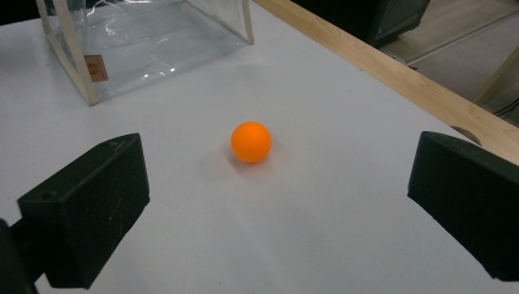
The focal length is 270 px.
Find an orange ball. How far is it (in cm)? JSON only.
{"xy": [251, 140], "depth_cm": 24.7}
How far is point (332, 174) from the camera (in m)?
0.265
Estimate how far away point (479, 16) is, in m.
2.102
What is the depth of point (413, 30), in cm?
193.9
